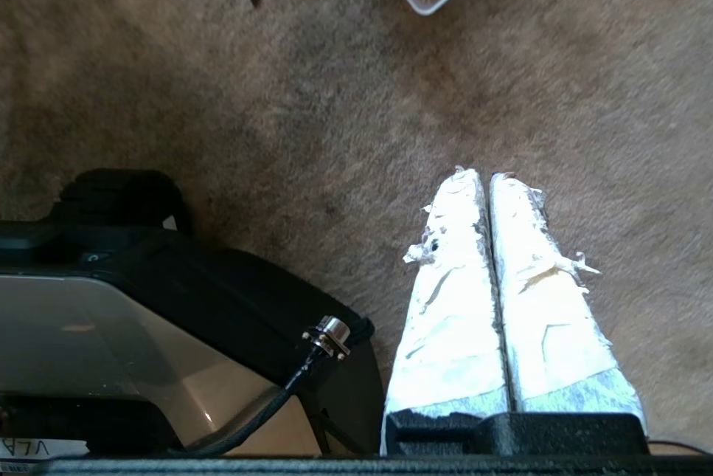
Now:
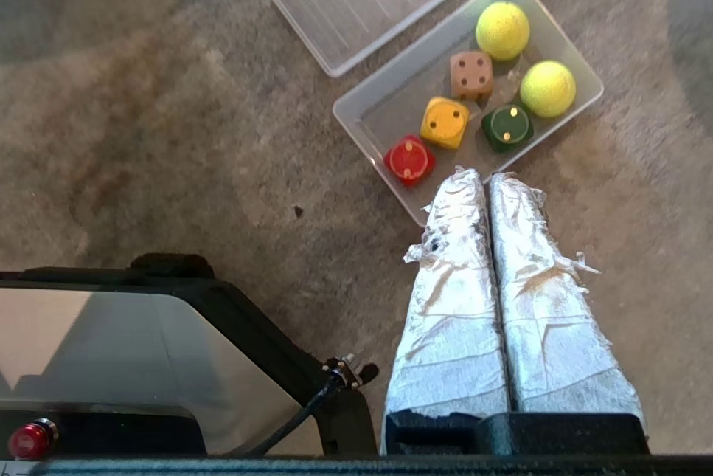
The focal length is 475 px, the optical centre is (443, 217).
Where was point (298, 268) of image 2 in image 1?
[263, 77]
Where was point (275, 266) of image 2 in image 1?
[234, 74]
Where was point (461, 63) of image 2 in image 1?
out of view
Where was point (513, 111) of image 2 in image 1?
out of view
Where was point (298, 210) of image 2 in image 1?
out of view
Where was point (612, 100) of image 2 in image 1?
out of view
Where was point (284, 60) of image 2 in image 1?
out of view
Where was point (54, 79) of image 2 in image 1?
out of view
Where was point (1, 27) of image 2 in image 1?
out of view
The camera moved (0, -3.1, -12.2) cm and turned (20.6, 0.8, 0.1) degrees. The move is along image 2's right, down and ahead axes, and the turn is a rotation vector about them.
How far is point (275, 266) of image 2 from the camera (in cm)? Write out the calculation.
In image 1: (234, 74)
Lens distortion: small
Without the rotation = (234, 74) rotated by (-20.6, -0.8, -0.1) degrees = (235, 249)
Parallax in x = 235 - 275 = -40 px
Pixels from centre = 235 - 443 = -208 px
Depth = (focal length * move right - pixels from centre * move ahead) / parallax = (475 * 0 - (-208) * (-12.2)) / (-40) = (0 - 2537.6) / (-40) = -2537.6 / (-40) = 63.4 cm
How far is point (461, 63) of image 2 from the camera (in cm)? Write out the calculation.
In image 1: out of view, so can't triangulate
Estimated depth ~ 57.1 cm
